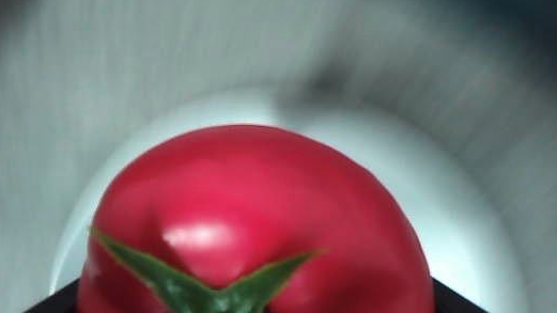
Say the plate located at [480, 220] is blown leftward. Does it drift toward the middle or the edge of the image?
the middle
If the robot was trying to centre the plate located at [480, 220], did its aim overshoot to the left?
yes
